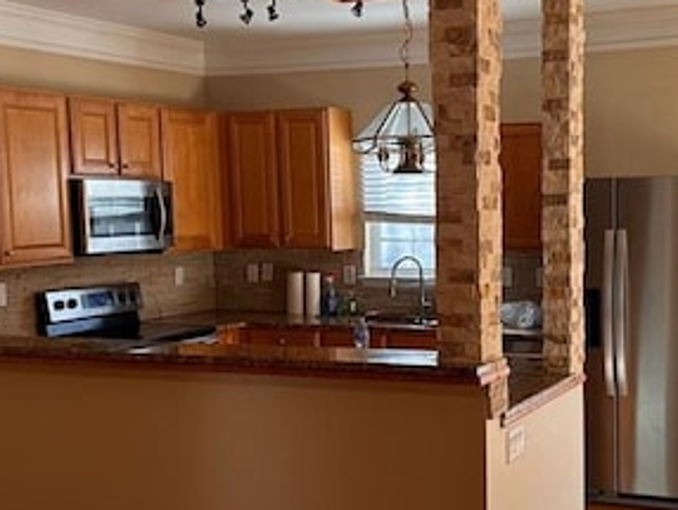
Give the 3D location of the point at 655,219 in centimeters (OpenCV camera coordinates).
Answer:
(157, -18, 488)

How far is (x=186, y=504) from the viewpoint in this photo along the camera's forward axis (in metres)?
3.66

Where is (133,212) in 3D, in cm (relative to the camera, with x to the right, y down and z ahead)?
(-108, -23, 563)

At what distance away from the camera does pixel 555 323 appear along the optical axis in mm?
3847

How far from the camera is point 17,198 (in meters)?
5.01

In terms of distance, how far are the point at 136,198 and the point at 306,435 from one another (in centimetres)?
261

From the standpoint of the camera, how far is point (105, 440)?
12.5ft

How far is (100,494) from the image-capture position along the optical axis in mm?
3825

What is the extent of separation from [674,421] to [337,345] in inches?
76.1

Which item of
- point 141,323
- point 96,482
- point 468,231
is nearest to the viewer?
point 468,231

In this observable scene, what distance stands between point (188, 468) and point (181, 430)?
0.14m

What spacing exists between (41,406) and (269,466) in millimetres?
982

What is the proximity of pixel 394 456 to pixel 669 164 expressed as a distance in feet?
9.63

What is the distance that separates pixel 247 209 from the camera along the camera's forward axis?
638 centimetres

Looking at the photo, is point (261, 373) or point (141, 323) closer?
point (261, 373)

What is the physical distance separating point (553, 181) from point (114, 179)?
2.64 m

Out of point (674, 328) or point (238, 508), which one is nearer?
point (238, 508)

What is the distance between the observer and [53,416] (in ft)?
12.8

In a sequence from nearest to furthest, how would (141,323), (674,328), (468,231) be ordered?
(468,231)
(674,328)
(141,323)

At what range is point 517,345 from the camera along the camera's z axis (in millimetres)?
5271

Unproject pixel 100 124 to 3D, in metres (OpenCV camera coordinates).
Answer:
(-1.23, -0.68, 5.53)

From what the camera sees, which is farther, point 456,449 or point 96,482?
point 96,482

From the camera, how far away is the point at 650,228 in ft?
16.1
